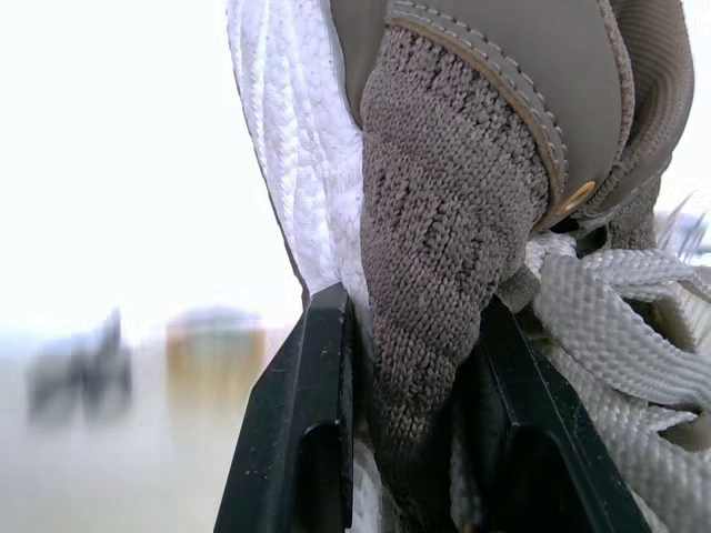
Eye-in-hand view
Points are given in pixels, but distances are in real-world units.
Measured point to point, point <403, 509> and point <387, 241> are 4 centimetres apart.
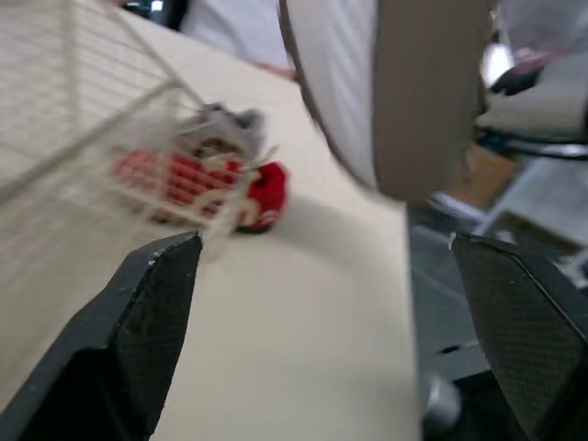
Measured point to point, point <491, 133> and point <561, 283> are 31 centimetres apart.
